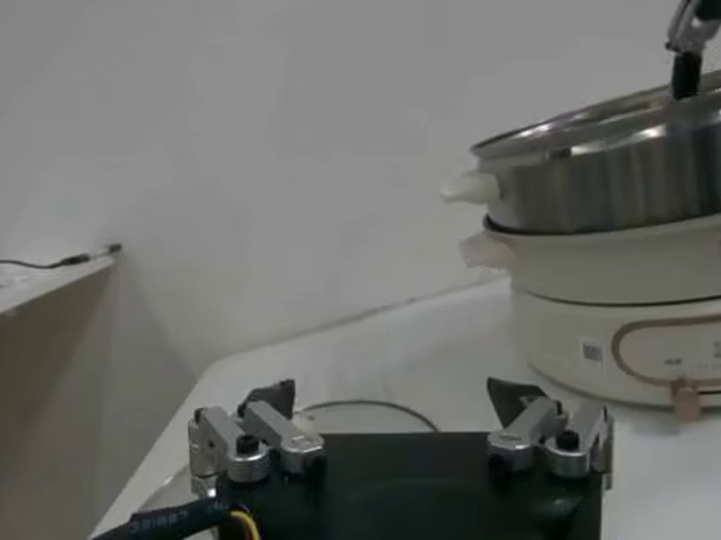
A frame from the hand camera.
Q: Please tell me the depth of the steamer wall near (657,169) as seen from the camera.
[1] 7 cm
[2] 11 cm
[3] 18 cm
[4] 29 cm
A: [4]
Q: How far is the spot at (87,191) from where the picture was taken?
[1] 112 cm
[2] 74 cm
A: [2]
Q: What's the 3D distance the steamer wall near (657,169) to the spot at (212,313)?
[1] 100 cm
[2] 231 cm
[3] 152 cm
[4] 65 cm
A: [4]
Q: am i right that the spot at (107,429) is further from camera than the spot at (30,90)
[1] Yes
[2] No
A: [1]
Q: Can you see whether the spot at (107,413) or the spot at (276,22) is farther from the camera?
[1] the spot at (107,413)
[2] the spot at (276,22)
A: [1]
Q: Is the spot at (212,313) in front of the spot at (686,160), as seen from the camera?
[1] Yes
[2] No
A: [2]
